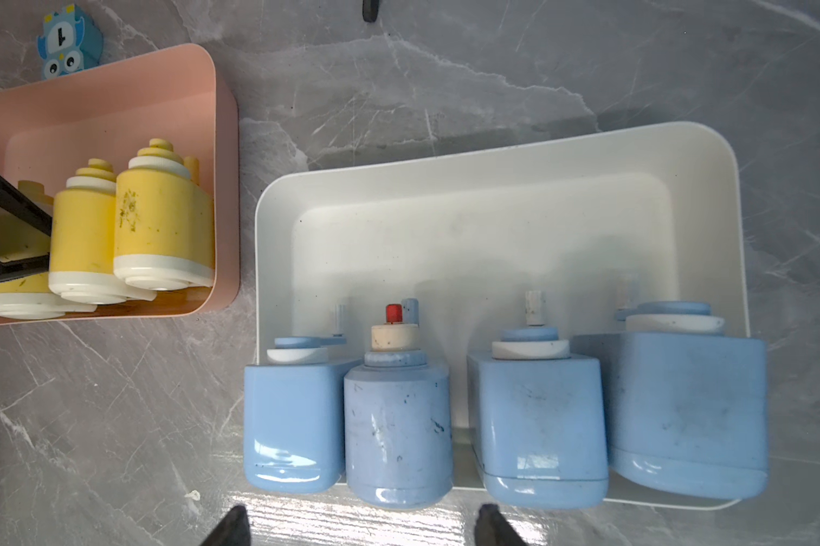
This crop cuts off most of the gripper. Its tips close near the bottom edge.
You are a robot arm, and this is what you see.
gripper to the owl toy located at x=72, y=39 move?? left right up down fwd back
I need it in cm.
26.0cm to the left, 14.9cm up and 32.5cm forward in the hand's frame.
